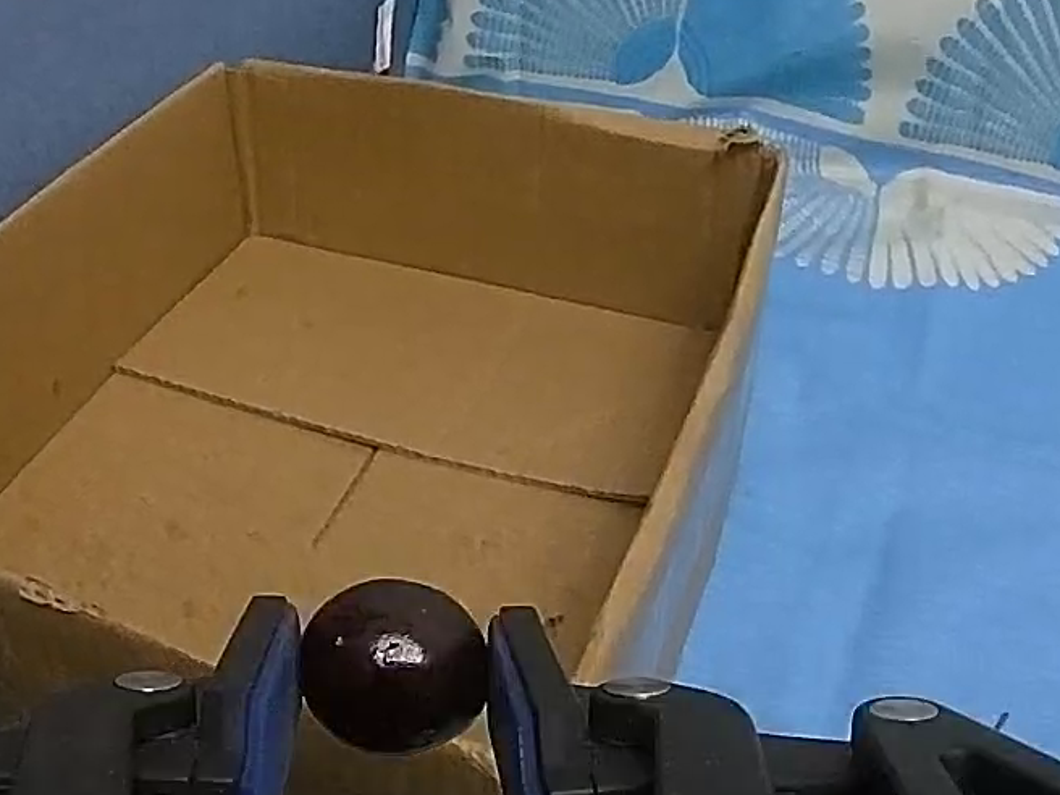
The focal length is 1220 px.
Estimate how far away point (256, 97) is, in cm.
60.3
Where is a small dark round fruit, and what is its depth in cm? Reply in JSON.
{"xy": [393, 661], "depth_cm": 13.7}
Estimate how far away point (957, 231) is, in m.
0.662
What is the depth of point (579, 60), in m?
0.791
